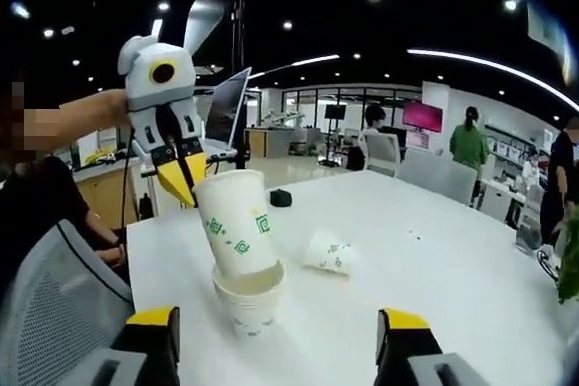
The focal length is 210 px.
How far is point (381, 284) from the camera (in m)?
0.317
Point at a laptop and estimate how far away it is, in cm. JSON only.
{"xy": [228, 94], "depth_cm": 58.4}
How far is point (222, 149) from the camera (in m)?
0.568
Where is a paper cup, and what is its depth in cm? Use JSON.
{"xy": [232, 204], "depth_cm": 16.2}
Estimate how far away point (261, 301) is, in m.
0.181
